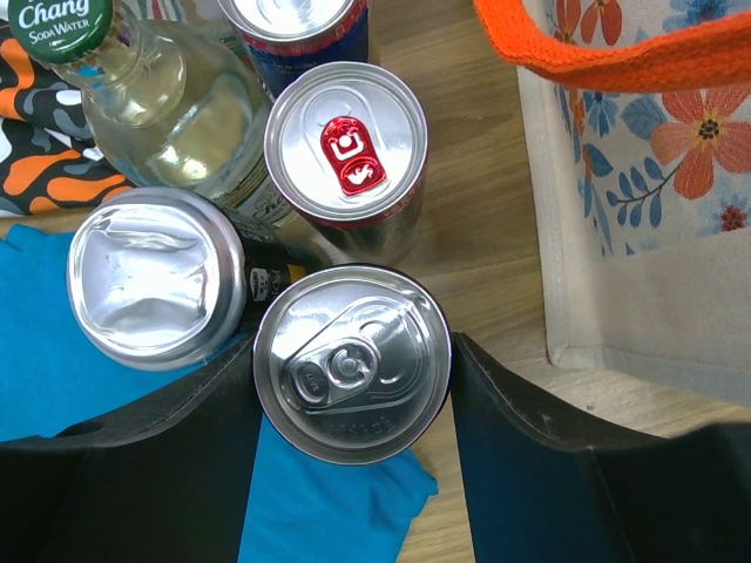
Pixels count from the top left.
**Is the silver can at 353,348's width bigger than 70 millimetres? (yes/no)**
no

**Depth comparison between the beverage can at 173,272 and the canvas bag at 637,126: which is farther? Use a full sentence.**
Of the beverage can at 173,272 and the canvas bag at 637,126, the one sitting further away is the canvas bag.

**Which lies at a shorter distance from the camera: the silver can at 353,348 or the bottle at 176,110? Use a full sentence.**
Of the silver can at 353,348 and the bottle at 176,110, the one in front from the camera's view is the silver can.

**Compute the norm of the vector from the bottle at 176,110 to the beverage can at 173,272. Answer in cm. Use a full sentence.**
The segment joining the bottle at 176,110 and the beverage can at 173,272 has a length of 5.8 centimetres.

